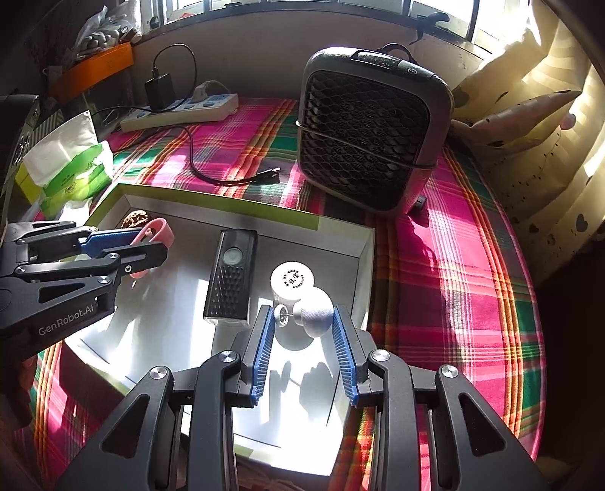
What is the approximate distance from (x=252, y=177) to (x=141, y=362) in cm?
18.9

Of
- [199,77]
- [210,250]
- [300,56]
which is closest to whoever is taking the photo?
[210,250]

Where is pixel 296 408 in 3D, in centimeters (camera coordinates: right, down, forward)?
(-0.2, 9.0, 11.3)

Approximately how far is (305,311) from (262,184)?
0.146 m

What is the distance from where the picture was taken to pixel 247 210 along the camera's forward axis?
162mm

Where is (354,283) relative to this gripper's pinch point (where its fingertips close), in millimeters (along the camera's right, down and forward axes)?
(37, -15, 31)

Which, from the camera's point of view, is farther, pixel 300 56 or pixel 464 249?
pixel 300 56

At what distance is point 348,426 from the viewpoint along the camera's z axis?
108 mm

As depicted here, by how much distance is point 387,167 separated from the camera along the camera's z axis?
151 mm

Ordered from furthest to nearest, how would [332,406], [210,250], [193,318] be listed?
[210,250]
[193,318]
[332,406]

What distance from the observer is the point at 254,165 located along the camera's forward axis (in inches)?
9.31

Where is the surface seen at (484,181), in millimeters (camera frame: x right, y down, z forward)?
(289, -114, 268)

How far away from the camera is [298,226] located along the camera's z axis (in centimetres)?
16.2

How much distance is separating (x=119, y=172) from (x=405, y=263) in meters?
0.368

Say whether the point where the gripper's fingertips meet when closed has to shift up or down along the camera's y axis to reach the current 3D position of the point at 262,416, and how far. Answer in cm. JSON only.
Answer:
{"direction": "down", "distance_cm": 5.8}

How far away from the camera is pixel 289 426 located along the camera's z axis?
0.107 metres

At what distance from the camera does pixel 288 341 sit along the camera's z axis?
13.7 centimetres

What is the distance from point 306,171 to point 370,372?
0.565 feet

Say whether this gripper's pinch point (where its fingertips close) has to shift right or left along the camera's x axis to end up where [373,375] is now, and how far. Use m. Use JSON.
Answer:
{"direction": "right", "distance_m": 0.024}

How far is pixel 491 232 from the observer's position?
20.4cm

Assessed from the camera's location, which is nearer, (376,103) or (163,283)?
(376,103)

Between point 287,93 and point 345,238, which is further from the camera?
point 287,93

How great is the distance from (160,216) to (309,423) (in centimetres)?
20.8

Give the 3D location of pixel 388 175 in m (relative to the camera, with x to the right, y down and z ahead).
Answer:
(0.065, -0.058, 0.157)

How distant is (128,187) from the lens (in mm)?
173

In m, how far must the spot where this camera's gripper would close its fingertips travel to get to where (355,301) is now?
0.040

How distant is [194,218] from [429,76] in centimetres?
21.0
